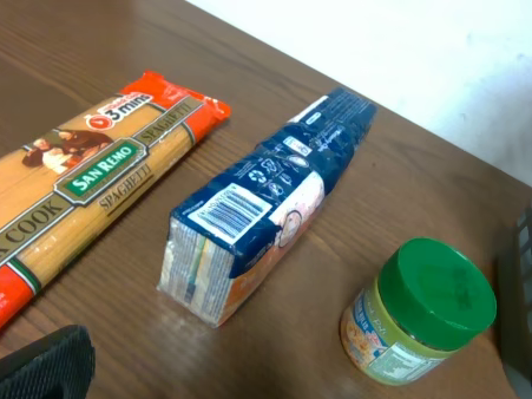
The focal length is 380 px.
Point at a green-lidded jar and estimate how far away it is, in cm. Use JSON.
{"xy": [414, 316], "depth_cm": 21.5}
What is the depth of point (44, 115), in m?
0.337
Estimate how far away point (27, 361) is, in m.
0.071
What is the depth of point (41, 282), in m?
0.220
